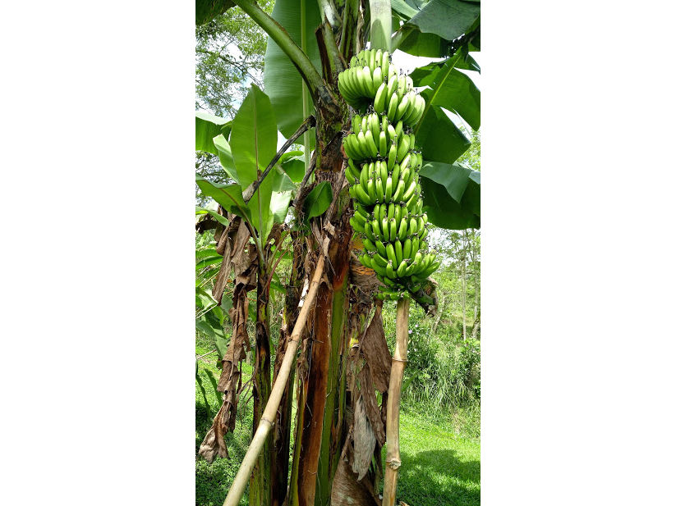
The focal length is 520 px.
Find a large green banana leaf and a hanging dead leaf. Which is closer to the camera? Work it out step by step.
Large green banana leaf: pixel (251, 166), depth ≈ 260.3 cm
Hanging dead leaf: pixel (377, 352), depth ≈ 209.0 cm
Comparison: 209.0 < 260.3
Closer to the camera: hanging dead leaf
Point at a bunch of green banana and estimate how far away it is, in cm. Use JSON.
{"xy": [385, 173], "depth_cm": 192.0}
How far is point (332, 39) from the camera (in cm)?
244.6
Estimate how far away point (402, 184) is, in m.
1.93
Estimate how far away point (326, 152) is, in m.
2.50
